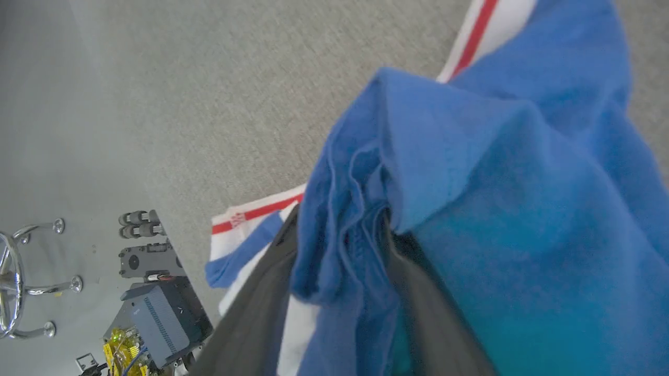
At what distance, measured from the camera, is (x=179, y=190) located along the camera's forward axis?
15.5 cm

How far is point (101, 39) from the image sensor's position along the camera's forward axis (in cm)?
18.5

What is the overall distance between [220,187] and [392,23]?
0.12 metres

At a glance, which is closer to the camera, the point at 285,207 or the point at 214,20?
the point at 285,207

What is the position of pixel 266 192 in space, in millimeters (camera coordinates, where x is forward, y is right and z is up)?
(132, -35, -3)

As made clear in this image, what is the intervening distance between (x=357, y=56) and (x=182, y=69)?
11.0 cm

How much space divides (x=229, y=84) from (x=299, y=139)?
5.5cm

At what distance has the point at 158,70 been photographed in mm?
161

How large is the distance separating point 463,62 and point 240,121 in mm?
109

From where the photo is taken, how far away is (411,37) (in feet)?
0.36

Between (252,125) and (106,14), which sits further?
(106,14)

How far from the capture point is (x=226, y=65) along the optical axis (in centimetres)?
14.2

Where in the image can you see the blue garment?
[497, 208]

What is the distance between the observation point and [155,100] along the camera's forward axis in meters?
0.16

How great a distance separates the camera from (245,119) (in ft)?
0.45

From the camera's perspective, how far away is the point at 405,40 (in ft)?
0.36

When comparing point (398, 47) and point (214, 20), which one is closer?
point (398, 47)

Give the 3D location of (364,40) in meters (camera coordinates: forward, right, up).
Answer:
(0.116, 0.014, 0.066)
